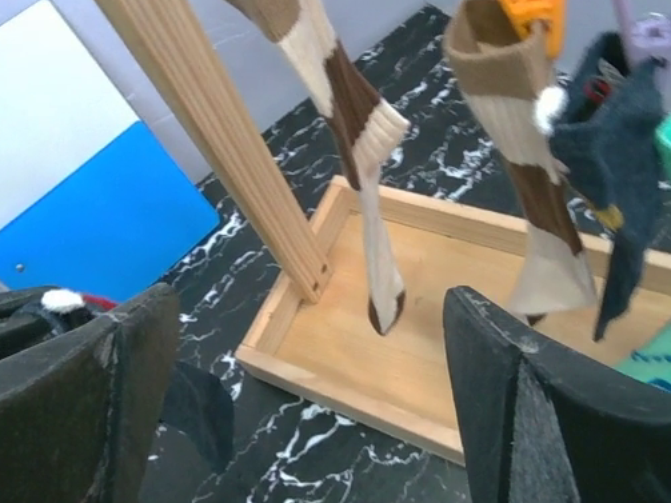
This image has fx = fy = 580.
[INFO] sideways offset of the purple clip near (650, 35) from fingertips: Right by 12.7cm.
[INFO] the beige sock near (500, 63) separation from fingertips: 12.9cm.
[INFO] remaining TCP advance to the purple clip near (650, 35): 11.2cm.
